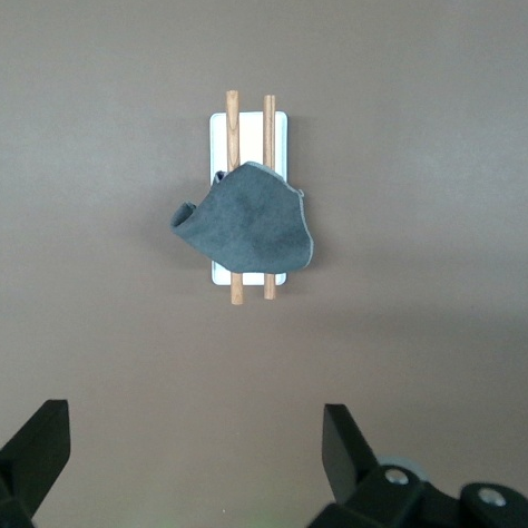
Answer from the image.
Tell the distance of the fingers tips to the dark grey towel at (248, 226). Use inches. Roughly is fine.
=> around 14 inches
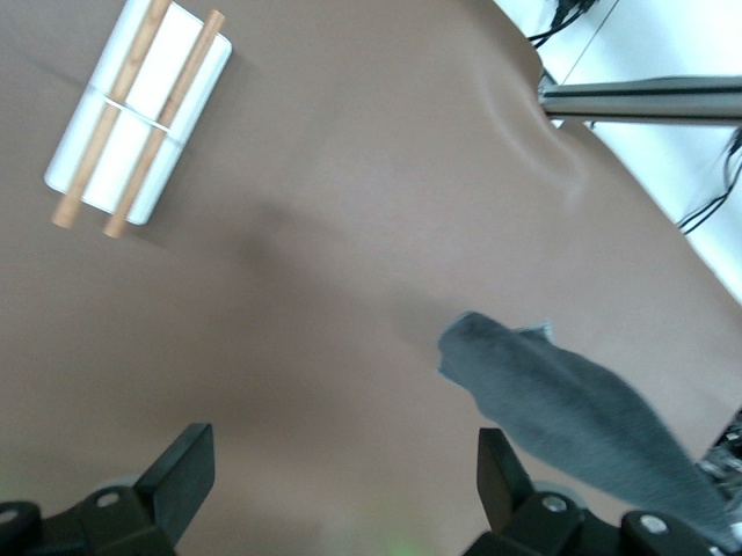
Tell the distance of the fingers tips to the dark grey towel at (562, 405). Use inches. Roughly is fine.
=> around 5 inches
